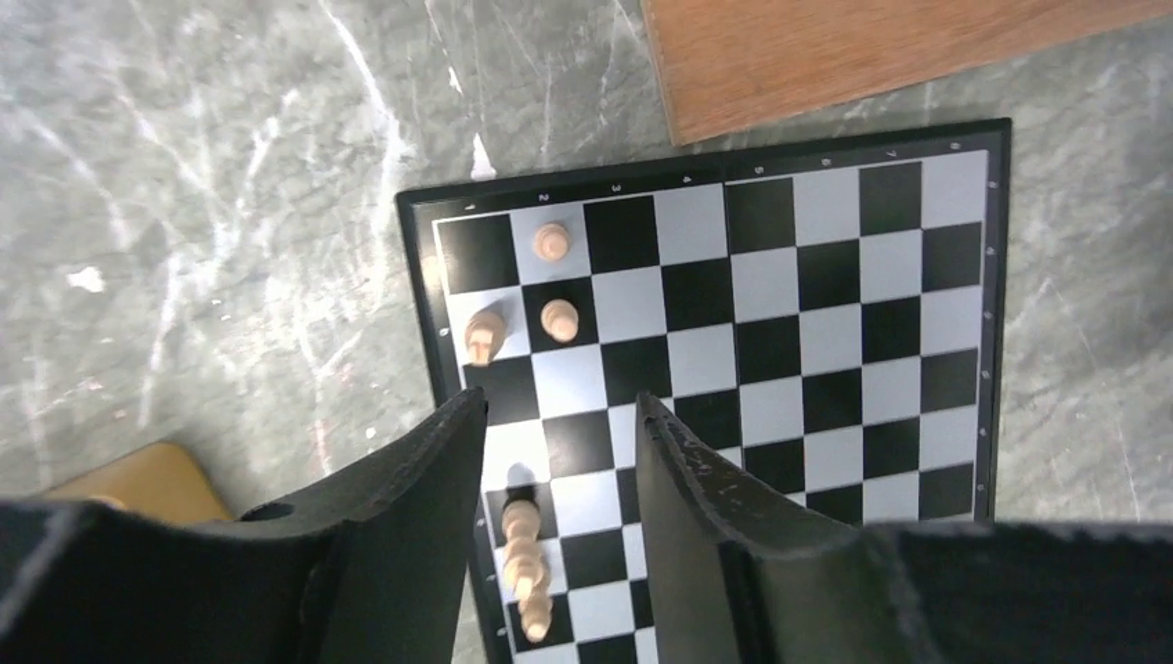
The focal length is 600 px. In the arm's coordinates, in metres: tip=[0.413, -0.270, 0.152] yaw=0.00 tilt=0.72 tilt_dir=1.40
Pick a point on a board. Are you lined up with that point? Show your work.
Board: at (779, 275)
Where the gripper would land, going straight down: (532, 326)
Gap right in the picture ≈ 0.114 m
Gap up in the picture ≈ 0.022 m
Picture right, in the arm's axes = (cos(yaw), sin(yaw)) = (cos(0.00), sin(0.00)) = (1.000, 0.000)
Picture up, in the arm's axes = (-sin(yaw), cos(yaw)) = (0.000, 1.000)
Move = gap right × picture right + gap up × picture up = 0.114 × (1.000, 0.000) + 0.022 × (0.000, 1.000) = (0.114, 0.022) m
Target = tip + move = (0.413, -0.270) + (0.114, 0.022) = (0.527, -0.248) m
Length of the move = √(0.114² + 0.022²) = 0.116 m
Lined up (within 0.02 m)? 0.116 ≥ 0.02, so no
